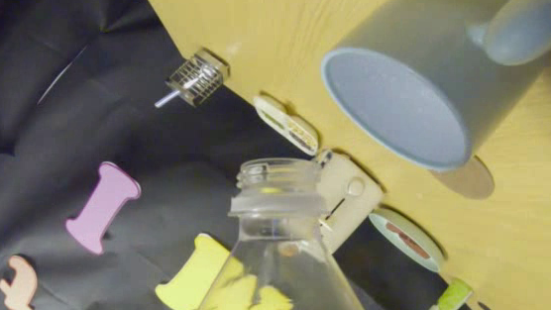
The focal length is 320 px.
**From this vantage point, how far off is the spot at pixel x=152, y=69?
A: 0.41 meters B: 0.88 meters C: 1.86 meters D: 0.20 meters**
B

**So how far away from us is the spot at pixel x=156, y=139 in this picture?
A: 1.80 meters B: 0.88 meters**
B

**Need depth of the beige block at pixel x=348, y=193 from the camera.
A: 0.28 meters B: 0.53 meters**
B

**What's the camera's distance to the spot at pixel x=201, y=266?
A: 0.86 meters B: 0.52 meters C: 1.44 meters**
A

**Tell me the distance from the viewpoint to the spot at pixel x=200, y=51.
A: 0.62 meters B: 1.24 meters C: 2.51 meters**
A

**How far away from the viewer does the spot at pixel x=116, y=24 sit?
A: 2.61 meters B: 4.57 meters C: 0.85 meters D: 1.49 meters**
C

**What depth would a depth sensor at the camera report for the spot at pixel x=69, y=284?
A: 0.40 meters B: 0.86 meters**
B

